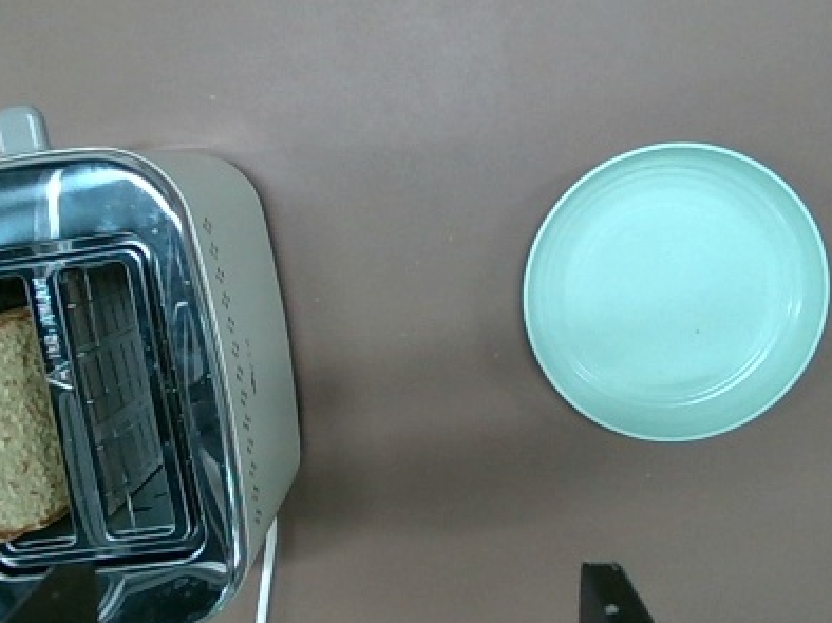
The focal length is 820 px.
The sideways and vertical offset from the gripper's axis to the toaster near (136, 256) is 113mm to the left and 49mm up.
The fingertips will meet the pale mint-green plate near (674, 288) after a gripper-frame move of 200mm to the right, 16mm up and 393mm forward.
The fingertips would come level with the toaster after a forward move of 231mm.
